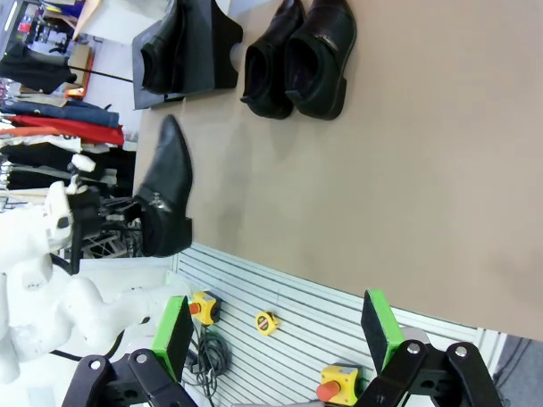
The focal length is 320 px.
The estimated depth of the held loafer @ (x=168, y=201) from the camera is 22.4 inches.
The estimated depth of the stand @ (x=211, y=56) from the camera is 26.4 inches.
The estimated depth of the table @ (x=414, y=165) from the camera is 17.6 inches.
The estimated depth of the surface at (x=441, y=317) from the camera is 15.9 inches.
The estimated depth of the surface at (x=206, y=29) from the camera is 26.0 inches.
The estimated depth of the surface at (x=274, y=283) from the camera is 31.7 inches.
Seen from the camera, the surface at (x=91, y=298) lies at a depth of 31.5 inches.
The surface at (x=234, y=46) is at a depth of 27.8 inches.
